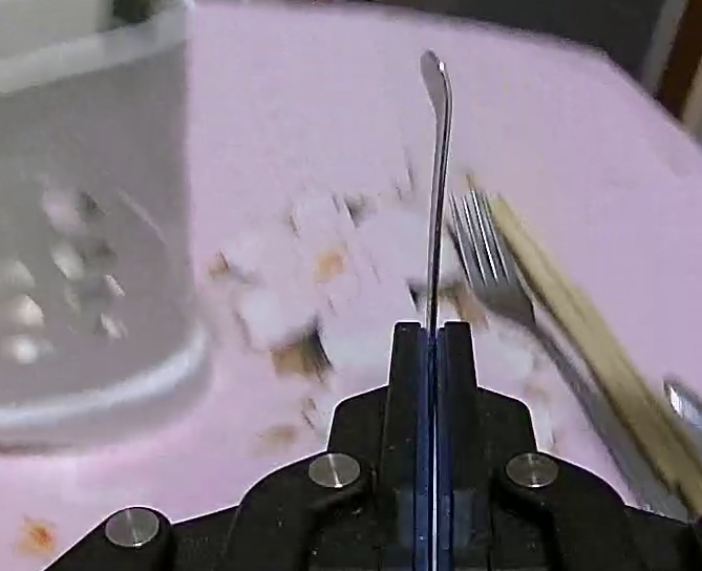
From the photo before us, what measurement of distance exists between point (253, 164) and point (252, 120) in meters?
0.043

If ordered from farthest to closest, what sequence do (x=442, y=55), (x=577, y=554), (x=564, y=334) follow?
(x=442, y=55) > (x=564, y=334) > (x=577, y=554)

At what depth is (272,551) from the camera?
7.1 cm

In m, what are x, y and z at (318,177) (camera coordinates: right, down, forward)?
(-0.016, -0.052, 0.311)

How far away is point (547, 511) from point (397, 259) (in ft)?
0.665

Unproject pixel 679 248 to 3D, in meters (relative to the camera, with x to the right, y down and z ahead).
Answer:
(0.170, -0.015, 0.305)

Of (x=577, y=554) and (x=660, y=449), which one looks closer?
(x=577, y=554)

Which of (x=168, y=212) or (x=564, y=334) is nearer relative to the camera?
(x=168, y=212)

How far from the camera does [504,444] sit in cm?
9.3

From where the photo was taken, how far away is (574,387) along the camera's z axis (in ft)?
0.771

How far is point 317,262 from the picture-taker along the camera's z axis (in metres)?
0.268

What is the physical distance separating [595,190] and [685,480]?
186 millimetres

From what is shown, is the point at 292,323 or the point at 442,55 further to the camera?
the point at 442,55

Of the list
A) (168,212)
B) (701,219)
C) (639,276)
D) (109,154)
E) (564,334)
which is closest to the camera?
(109,154)

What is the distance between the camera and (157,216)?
0.166 meters

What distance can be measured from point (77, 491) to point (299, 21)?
371mm

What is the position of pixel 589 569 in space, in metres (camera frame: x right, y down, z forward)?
(0.026, 0.033, 0.065)

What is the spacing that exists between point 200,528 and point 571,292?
0.228 meters

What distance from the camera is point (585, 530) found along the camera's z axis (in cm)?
7.1

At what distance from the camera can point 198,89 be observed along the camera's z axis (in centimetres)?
36.0

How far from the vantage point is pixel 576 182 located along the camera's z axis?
0.343 m

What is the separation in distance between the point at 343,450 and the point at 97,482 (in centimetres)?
12.4

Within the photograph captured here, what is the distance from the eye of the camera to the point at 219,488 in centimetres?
18.9
